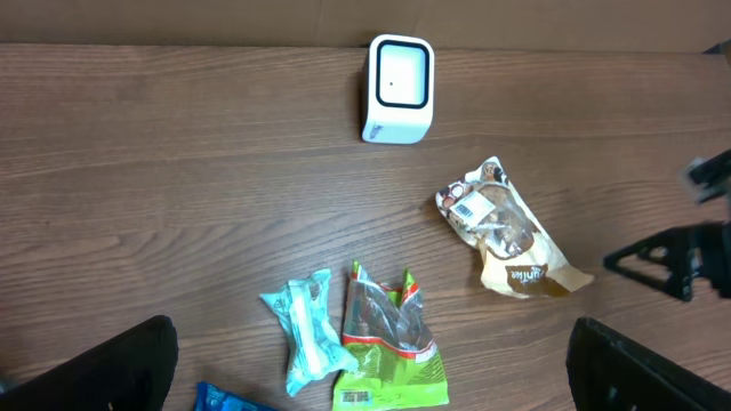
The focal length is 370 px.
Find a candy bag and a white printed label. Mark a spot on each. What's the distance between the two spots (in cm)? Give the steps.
Candy bag: at (529, 270), depth ≈ 50.7 cm
White printed label: at (473, 207), depth ≈ 49.7 cm
Difference in the image plane ≈ 11.8 cm
Depth difference = 50.7 - 49.7 = 1.0 cm
Total distance = √(difference in the image plane² + depth difference²) = √(11.8² + 1.0²) = 11.8 cm
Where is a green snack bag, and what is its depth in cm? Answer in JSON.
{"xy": [396, 380], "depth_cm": 42.6}
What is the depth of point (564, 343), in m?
0.522
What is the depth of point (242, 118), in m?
0.498
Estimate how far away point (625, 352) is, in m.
0.071
